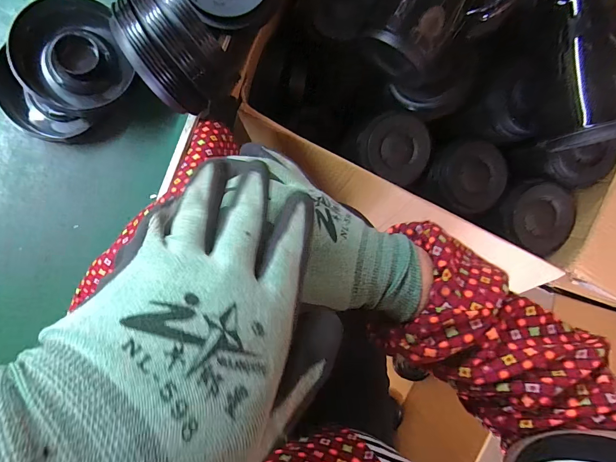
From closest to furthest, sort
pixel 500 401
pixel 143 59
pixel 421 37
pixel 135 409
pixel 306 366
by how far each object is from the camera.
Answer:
1. pixel 135 409
2. pixel 306 366
3. pixel 500 401
4. pixel 143 59
5. pixel 421 37

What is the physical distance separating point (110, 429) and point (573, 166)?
2.264 ft

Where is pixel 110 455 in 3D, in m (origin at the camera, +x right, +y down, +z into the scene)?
(-0.055, 0.063, 0.093)

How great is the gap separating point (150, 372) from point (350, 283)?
14.8cm

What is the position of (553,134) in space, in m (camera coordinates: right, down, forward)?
(0.340, -0.135, 0.492)

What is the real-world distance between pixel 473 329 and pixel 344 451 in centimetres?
12.2

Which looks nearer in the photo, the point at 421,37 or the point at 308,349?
the point at 308,349

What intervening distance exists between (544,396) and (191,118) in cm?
43.7

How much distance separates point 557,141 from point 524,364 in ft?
1.267

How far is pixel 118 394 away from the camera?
101 mm

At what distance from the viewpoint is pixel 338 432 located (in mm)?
264

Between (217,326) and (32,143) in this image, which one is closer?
(217,326)

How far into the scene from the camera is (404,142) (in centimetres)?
57.5

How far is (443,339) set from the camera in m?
0.240

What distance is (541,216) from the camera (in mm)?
588

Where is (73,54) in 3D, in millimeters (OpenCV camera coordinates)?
(-254, -190, 350)

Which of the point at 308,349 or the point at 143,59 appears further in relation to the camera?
the point at 143,59

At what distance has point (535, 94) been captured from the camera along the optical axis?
0.506 m

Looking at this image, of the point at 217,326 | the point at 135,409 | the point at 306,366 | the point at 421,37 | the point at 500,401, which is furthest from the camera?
the point at 421,37

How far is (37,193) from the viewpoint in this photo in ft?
1.297

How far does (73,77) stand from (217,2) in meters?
0.182

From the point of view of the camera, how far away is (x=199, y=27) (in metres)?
0.335

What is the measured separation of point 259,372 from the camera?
0.399 ft
